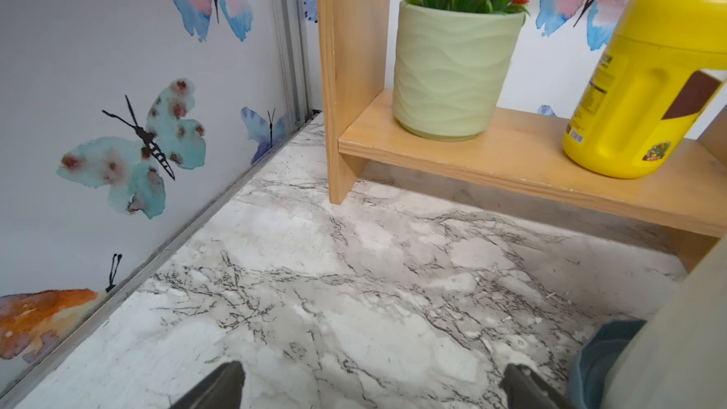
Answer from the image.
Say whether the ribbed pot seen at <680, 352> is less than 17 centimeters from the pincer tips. yes
